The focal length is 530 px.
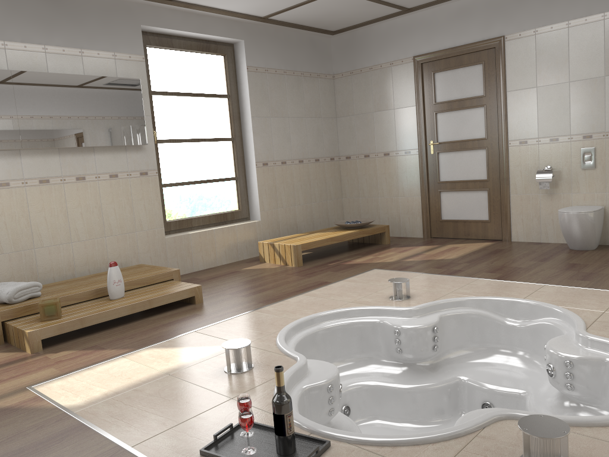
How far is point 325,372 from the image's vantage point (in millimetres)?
2666

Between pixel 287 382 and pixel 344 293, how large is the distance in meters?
1.66

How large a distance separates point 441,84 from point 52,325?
469 cm

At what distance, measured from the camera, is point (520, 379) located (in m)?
3.19

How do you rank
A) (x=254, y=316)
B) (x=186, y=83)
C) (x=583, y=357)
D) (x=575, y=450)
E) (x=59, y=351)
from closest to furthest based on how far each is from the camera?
(x=575, y=450) → (x=583, y=357) → (x=59, y=351) → (x=254, y=316) → (x=186, y=83)

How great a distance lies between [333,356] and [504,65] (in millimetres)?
3691

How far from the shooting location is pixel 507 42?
5385 mm

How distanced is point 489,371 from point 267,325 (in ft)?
4.71

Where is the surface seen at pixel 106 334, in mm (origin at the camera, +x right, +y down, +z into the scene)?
(-1310, 697, 3482)

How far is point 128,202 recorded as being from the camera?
4.87 meters

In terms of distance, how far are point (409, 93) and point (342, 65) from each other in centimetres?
109

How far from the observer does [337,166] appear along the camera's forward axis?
706 cm

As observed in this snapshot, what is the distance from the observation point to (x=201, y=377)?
2.61 m

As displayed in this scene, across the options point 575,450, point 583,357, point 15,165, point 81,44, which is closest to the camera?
point 575,450

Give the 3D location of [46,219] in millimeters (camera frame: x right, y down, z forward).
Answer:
(-2122, -76, 4341)

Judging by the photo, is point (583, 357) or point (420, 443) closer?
point (420, 443)

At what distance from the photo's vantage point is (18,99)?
161 inches

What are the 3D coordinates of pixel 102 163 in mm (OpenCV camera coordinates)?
(-1791, -578, 4679)

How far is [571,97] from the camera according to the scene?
5.06 metres

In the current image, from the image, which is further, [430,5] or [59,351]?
[430,5]

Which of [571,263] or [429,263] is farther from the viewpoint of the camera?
[429,263]

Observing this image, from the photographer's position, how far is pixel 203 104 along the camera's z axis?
18.6ft

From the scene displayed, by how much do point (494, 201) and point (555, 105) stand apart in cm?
115
